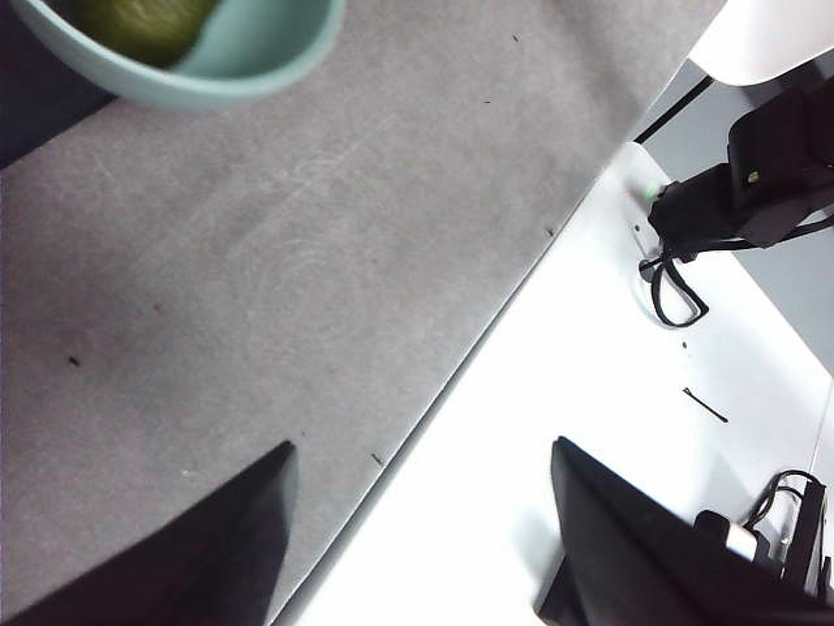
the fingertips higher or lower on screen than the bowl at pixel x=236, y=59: lower
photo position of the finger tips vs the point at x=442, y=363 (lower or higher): lower
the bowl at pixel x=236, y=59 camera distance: 28.5 cm
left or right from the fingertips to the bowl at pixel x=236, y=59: left
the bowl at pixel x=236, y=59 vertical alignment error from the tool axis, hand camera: 8.5 cm up
